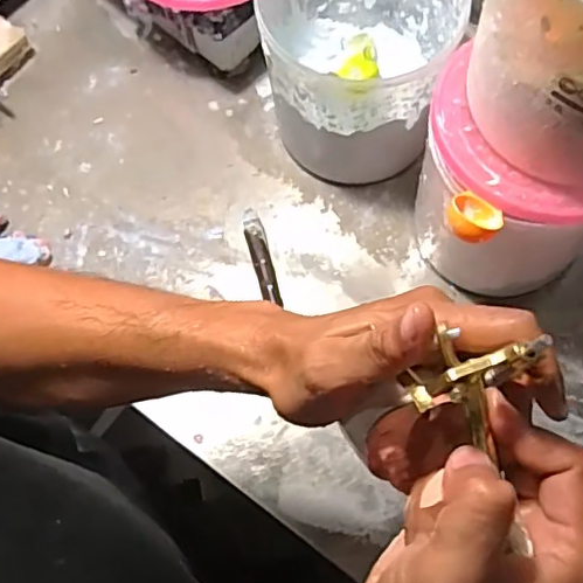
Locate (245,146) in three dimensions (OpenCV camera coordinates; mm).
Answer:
(-41, -132, 642)

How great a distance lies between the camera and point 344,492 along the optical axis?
1.710ft

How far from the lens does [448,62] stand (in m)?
0.471

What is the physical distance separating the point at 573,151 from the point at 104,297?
11.06 inches

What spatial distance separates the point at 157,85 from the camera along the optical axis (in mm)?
677

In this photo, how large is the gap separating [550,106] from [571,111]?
0.038ft

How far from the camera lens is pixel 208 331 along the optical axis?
13.14 inches

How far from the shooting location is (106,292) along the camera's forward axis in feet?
1.179

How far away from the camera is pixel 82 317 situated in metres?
0.349

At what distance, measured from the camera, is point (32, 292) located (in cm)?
36.0

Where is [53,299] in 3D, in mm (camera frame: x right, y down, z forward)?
(-124, 7, 356)

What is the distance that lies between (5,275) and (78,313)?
0.175ft

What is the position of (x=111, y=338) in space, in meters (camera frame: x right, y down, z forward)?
(-0.092, 0.026, 0.345)

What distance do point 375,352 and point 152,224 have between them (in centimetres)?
39.9

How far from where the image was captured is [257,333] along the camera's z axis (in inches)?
12.87

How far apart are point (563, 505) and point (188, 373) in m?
0.189

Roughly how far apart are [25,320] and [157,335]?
0.242 ft

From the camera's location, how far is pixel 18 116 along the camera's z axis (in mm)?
662
